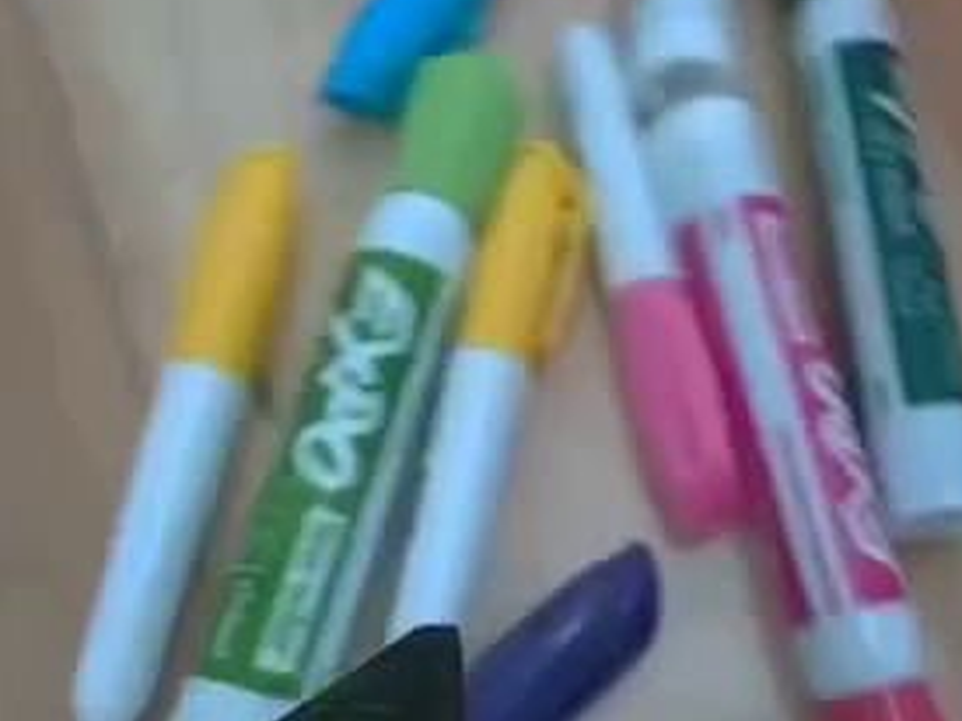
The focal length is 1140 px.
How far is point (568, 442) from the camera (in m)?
0.174
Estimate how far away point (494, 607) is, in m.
0.165
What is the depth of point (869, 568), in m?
0.157
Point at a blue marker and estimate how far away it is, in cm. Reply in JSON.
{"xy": [418, 22], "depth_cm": 18.2}
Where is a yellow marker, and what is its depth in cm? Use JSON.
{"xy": [543, 222], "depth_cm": 17.3}
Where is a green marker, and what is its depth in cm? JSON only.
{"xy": [907, 344], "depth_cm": 16.8}
